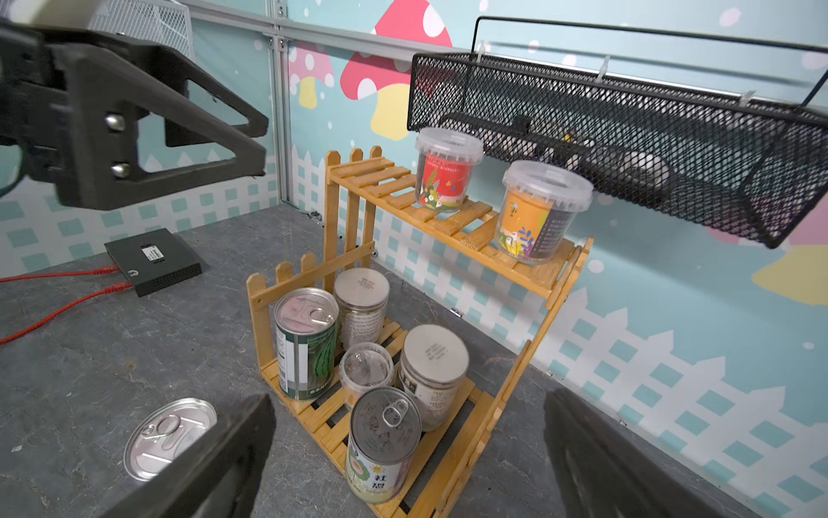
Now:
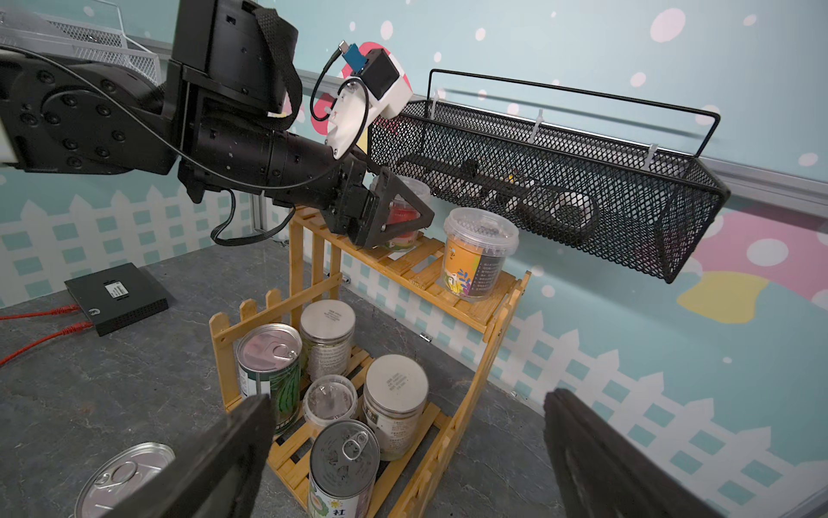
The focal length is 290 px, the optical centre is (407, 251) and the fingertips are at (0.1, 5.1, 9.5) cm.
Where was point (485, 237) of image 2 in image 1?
[557, 188]
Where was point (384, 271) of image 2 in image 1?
[431, 231]
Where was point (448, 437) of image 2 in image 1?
[499, 409]
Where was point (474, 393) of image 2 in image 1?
[523, 364]
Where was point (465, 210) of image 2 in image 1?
[526, 164]
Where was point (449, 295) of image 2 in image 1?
[506, 257]
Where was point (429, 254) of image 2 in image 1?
[476, 217]
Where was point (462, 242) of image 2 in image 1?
[528, 195]
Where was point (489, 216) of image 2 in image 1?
[553, 171]
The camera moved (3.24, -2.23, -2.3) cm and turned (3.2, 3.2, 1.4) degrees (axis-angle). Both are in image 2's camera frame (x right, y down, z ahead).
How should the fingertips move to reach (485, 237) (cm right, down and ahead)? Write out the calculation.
Same point in image 1: (557, 188)
Lens distortion: small
With the camera's turn undone = (557, 188) rotated by (-3.2, -3.2, -1.4) degrees = (534, 203)
Parallax in x = 534 - 485 = 49 px
Pixels from centre = 534 - 407 = 127 px
Depth = (focal length * move right - pixels from centre * move ahead) / parallax = (290 * 3.24 - 127 * (-2.3)) / 49 = (939.6 - (-292.1)) / 49 = 1231.7 / 49 = 25.1 cm
Right of the camera = (x - centre x) * depth / focal length = (485 - 407) * 25.1 / 290 = 6.8 cm
Down from the camera = (y - centre y) * depth / focal length = (237 - 251) * 25.1 / 290 = -1.2 cm
Offset = (right, down, depth) - fingertips = (6.8, -1.2, 25.1) - (0.1, 5.1, 9.5) = (6.7, -6.3, 15.6) cm
Would the fingertips close on that exact spot? no
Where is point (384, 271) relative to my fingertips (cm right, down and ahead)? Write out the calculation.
Same point in image 1: (431, 231)
Lens distortion: small
With the camera's turn undone = (431, 231) rotated by (-3.2, -3.2, -1.4) degrees = (414, 247)
Parallax in x = 414 - 384 = 30 px
Pixels from centre = 414 - 407 = 7 px
Depth = (focal length * move right - pixels from centre * move ahead) / parallax = (290 * 3.24 - 7 * (-2.3)) / 30 = (939.6 - (-16.1)) / 30 = 955.7 / 30 = 31.9 cm
Right of the camera = (x - centre x) * depth / focal length = (384 - 407) * 31.9 / 290 = -2.5 cm
Down from the camera = (y - centre y) * depth / focal length = (271 - 251) * 31.9 / 290 = 2.2 cm
Offset = (right, down, depth) - fingertips = (-2.5, 2.2, 31.9) - (0.1, 5.1, 9.5) = (-2.6, -2.9, 22.4) cm
Would the fingertips close on that exact spot? no
